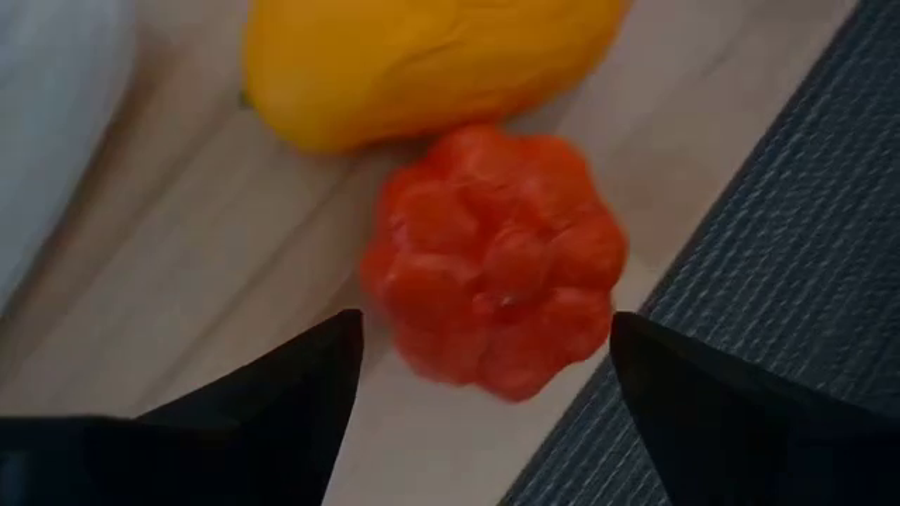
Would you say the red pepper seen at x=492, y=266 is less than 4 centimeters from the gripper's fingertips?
yes
